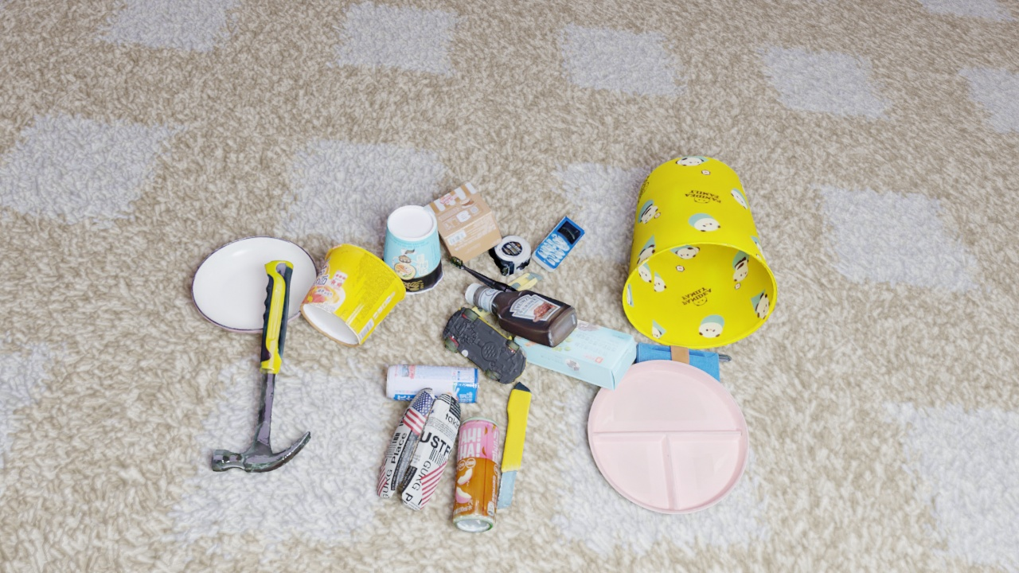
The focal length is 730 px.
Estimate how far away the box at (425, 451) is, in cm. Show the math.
Opposite edges: (450, 393), (402, 500)
Physical size across the view ≈ 16.2 cm
Apparent size = √((450 − 402)² + (500 − 393)²) = 117 px
Distance from the camera = focal length × physical size / apparent size = 730 × 16.2 / 117 = 101.1 cm
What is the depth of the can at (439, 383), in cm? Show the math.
Opposite edges: (386, 381), (478, 385)
Physical size across the view ≈ 13.6 cm
Apparent size = √((478 − 386)² + (385 − 381)²) = 92 px
Distance from the camera = focal length × physical size / apparent size = 730 × 13.6 / 92 = 107.9 cm
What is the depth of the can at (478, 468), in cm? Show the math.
Opposite edges: (481, 418), (472, 532)
Physical size across the view ≈ 15.6 cm
Apparent size = √((481 − 472)² + (532 − 418)²) = 114 px
Distance from the camera = focal length × physical size / apparent size = 730 × 15.6 / 114 = 99.9 cm
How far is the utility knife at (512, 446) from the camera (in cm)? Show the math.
Opposite edges: (521, 383), (503, 508)
Physical size across the view ≈ 18.2 cm
Apparent size = √((521 − 503)² + (508 − 383)²) = 126 px
Distance from the camera = focal length × physical size / apparent size = 730 × 18.2 / 126 = 105.4 cm
